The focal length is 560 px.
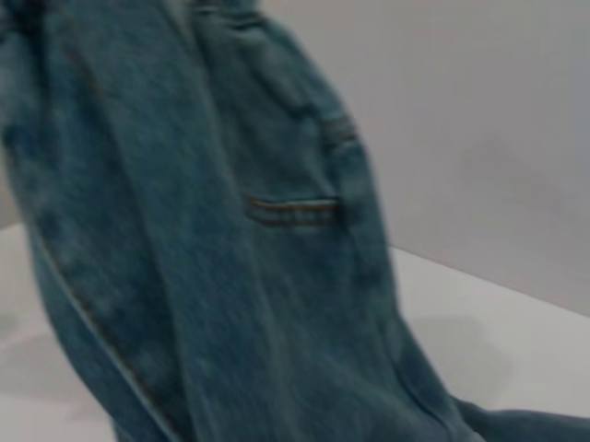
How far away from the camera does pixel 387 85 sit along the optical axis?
1.322 feet

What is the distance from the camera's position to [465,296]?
1.298 feet

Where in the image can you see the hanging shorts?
(204, 259)

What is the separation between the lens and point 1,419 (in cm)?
33.3

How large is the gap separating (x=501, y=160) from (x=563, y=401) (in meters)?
0.148

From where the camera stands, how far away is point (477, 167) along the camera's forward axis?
14.69 inches

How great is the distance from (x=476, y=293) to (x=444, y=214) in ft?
0.201

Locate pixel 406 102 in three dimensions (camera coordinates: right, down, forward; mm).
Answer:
(74, -85, 396)

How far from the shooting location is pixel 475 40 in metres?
0.334

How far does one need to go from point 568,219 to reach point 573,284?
0.150ft

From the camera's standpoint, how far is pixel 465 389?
311mm

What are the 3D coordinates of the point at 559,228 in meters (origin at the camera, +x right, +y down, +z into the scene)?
(0.159, 0.004, 0.347)

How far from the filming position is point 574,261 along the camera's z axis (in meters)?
0.349

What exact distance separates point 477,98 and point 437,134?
0.141 feet

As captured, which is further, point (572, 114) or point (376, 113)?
point (376, 113)

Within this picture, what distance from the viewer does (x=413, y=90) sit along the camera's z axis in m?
0.386
